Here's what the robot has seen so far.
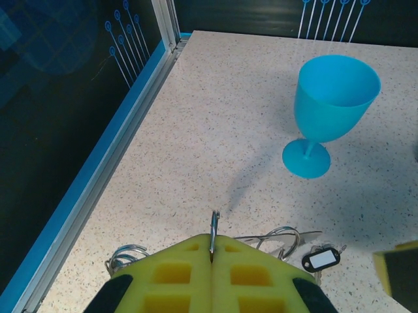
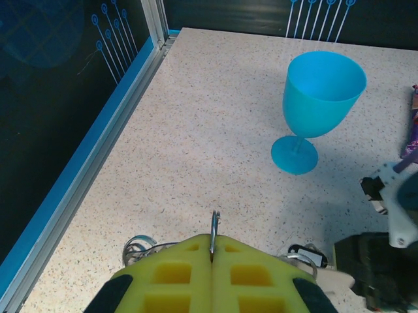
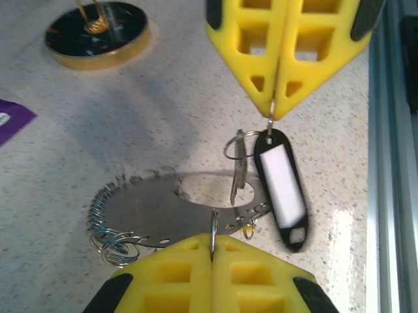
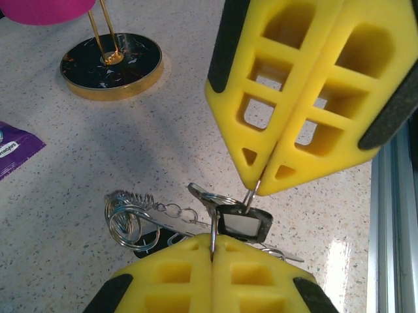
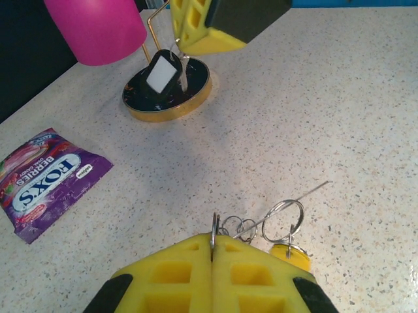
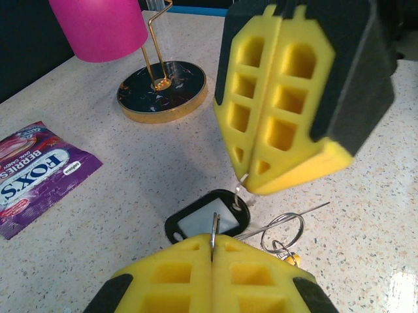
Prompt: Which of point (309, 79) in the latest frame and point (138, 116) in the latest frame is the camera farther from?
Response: point (138, 116) in the latest frame

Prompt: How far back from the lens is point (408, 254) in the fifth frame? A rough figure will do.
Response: 0.22 metres

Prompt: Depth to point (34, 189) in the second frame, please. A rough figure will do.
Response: 0.40 metres

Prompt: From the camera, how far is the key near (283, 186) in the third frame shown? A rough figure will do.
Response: 0.09 metres

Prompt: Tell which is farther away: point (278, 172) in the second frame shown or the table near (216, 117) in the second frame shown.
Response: the table near (216, 117) in the second frame shown

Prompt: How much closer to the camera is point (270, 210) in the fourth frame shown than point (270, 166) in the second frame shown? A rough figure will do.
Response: 0.14 metres

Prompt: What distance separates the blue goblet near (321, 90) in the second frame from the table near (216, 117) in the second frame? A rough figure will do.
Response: 0.20 metres

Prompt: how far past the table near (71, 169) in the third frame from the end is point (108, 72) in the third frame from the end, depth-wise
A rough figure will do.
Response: 0.08 metres

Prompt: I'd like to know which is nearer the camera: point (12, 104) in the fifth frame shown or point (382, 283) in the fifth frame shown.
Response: point (382, 283) in the fifth frame shown

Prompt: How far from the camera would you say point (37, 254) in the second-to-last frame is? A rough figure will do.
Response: 0.30 metres

